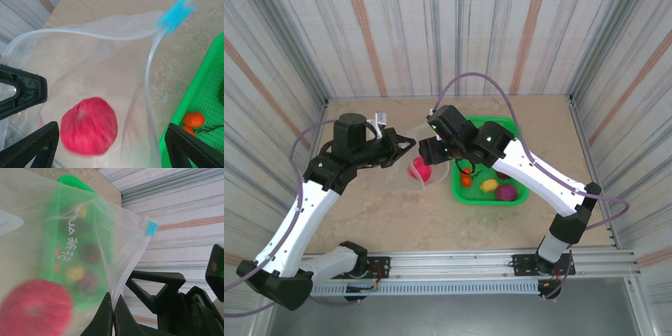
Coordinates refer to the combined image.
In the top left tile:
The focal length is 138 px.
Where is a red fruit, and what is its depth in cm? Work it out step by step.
Location: (89, 126)
Endpoints: (88, 98), (88, 155)
Apparent size = 155 − 98 = 57 px
True size ≈ 6.5 cm
Depth = focal length × true size ÷ apparent size = 138 × 6.5 ÷ 57 = 15.7 cm
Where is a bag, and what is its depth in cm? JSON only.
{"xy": [105, 63], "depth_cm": 44.8}
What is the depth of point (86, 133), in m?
0.148
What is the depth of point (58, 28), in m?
0.530
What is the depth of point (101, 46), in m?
0.468
